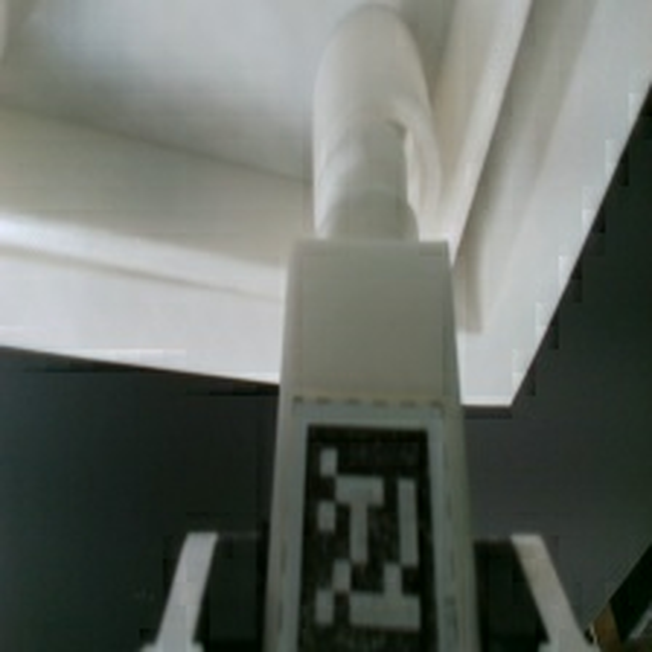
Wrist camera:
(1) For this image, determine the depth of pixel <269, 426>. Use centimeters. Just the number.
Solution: 20
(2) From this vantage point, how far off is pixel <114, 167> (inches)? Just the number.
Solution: 5
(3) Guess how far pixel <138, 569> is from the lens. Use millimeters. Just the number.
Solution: 240
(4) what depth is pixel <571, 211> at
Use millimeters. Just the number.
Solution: 126
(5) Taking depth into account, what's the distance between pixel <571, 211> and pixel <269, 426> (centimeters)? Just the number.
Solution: 12
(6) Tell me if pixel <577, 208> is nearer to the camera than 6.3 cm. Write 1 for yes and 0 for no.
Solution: 0
